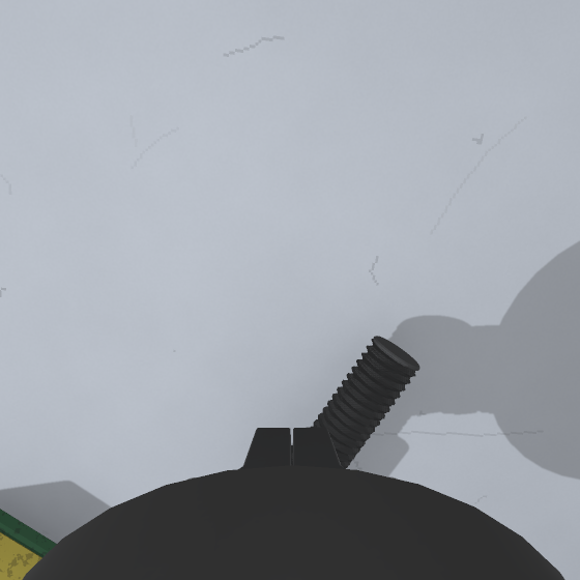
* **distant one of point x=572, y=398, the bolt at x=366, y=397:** point x=572, y=398
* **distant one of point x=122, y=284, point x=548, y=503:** point x=548, y=503
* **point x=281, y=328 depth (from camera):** 137 mm
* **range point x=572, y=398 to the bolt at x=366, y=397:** 75 mm
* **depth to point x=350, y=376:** 129 mm
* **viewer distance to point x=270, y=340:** 138 mm
